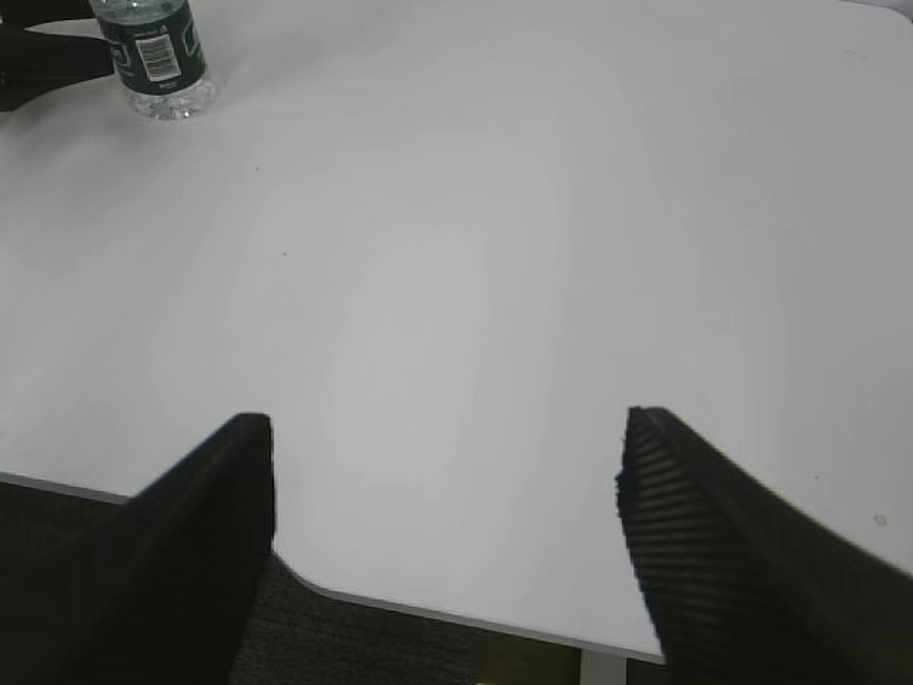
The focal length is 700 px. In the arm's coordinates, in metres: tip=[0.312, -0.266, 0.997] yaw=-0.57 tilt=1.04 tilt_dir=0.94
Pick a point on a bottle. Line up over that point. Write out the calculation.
Bottle: pixel (150, 34)
Spot straight below the gripper: (390, 676)
Gap right in the image ≈ -0.163 m
Gap up in the image ≈ 0.347 m
Image right, in the arm's axes = (cos(yaw), sin(yaw)) = (cos(-0.57), sin(-0.57)) = (0.842, -0.540)
Image up, in the arm's axes = (-sin(yaw), cos(yaw)) = (0.540, 0.842)
Move = gap right × image right + gap up × image up = -0.163 × (0.842, -0.540) + 0.347 × (0.540, 0.842) = (0.050, 0.380) m
Target = tip + move = (0.312, -0.266) + (0.050, 0.380) = (0.362, 0.114) m
Length of the move = √(0.050² + 0.380²) = 0.383 m
Lined up already (within 0.02 m)? 0.383 ≥ 0.02, so no
